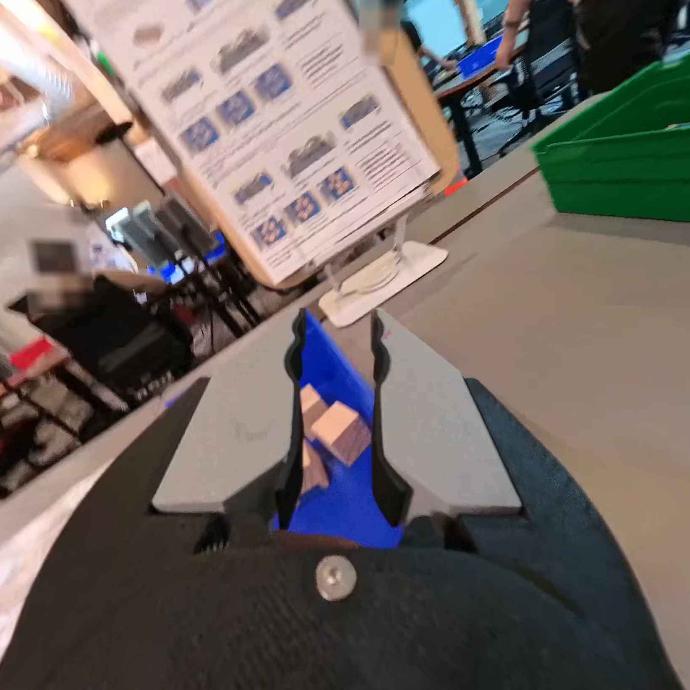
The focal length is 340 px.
* **direct distance the wooden cubes seen at x=340, y=429–the blue bin seen at x=329, y=500 (cm):** 6.5
* **farthest of the wooden cubes seen at x=340, y=429 and pixel x=344, y=248:** pixel x=344, y=248
* **larger camera distance the blue bin seen at x=329, y=500 or pixel x=534, y=7:** pixel x=534, y=7
* **distant one of pixel x=23, y=376, pixel x=501, y=67:** pixel x=23, y=376
* **more remote of pixel x=442, y=267 and pixel x=104, y=246:** pixel x=104, y=246
* **pixel x=663, y=9 z distance from camera (cm):** 110.5
